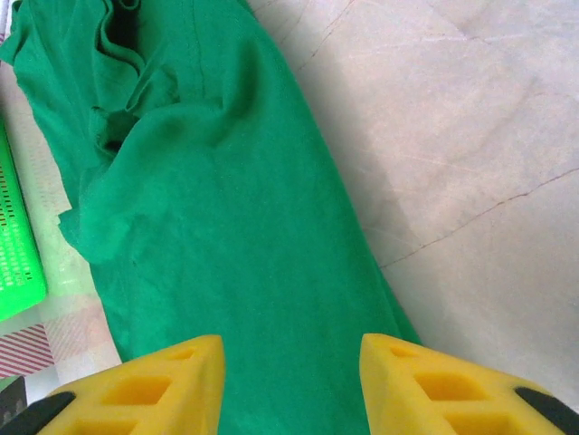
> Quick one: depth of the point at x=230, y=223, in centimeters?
Around 15.9 cm
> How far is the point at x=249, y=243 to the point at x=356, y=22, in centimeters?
Around 9.1 cm
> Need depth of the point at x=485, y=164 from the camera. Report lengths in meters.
Around 0.092 m
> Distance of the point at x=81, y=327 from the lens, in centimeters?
Around 43.9 cm
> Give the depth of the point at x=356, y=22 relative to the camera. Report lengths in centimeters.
Around 10.9 cm
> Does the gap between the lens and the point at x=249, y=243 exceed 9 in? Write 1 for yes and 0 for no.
0
